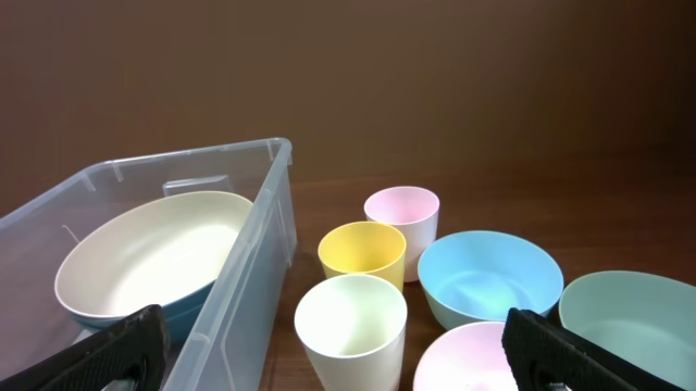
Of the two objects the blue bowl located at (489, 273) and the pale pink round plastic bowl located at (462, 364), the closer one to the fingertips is the pale pink round plastic bowl.
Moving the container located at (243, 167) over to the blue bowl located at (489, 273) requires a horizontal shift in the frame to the right.
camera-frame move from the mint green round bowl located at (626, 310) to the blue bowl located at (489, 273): 3.3 in to the left, 0.6 in up and 2.9 in forward
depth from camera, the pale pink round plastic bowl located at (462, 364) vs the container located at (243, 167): closer
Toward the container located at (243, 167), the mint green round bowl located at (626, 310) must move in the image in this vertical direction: up.
